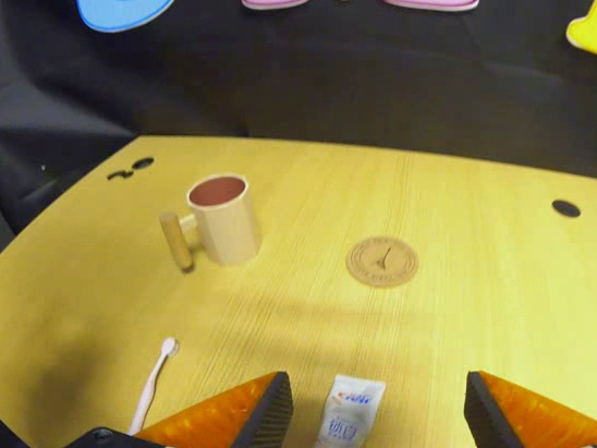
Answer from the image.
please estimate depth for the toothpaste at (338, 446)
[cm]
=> 23.0 centimetres
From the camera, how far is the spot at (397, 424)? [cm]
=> 24.6 centimetres
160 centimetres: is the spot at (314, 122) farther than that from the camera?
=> nope
